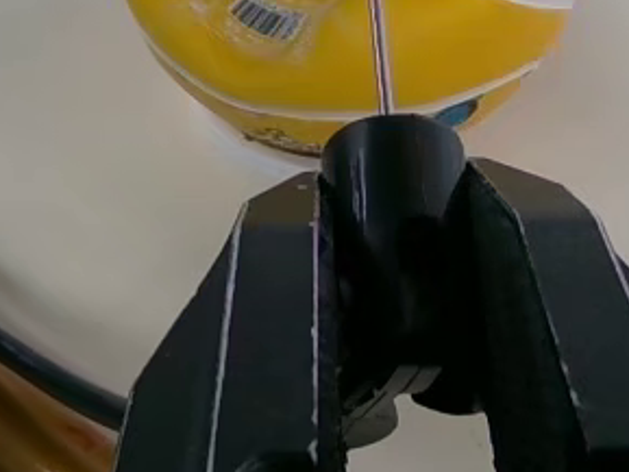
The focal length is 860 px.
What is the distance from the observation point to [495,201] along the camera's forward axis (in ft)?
0.274

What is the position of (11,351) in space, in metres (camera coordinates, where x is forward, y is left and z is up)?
(0.243, 0.085, -0.032)

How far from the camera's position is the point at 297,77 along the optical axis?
0.864ft

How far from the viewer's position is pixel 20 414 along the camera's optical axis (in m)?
0.230

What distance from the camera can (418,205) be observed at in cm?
8.8

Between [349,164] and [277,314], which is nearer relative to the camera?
[277,314]

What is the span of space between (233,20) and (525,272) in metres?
0.214

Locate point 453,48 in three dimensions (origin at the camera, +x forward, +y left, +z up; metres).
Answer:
(0.255, -0.042, 0.057)

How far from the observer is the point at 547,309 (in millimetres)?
68

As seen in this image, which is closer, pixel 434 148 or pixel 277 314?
pixel 277 314

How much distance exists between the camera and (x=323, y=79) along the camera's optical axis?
0.262 m

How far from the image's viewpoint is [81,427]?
0.233 meters

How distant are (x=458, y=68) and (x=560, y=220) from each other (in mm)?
190

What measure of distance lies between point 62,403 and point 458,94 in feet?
0.484

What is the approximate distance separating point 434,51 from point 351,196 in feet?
0.574

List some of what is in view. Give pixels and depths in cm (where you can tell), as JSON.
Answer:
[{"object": "barcode sticker", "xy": [262, 18], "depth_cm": 26.8}, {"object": "needle", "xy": [377, 44]}]

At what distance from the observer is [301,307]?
0.229 feet
